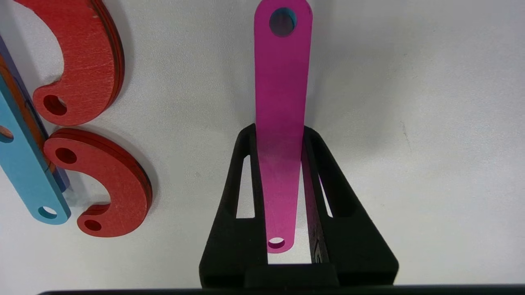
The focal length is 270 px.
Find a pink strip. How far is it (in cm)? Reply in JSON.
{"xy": [281, 123], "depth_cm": 10.3}
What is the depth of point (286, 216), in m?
0.128
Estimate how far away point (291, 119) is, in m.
0.102
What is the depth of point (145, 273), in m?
0.192
